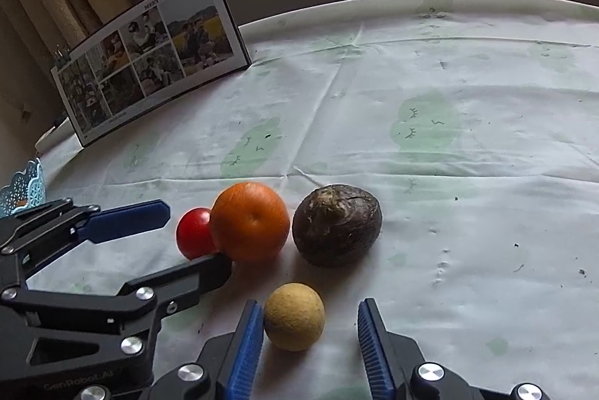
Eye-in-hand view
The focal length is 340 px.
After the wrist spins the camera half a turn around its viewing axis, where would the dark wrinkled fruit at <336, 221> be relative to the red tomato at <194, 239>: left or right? Left.
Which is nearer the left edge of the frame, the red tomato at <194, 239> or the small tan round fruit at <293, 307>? The red tomato.
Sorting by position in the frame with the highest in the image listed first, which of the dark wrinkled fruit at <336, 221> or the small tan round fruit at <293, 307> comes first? The dark wrinkled fruit.
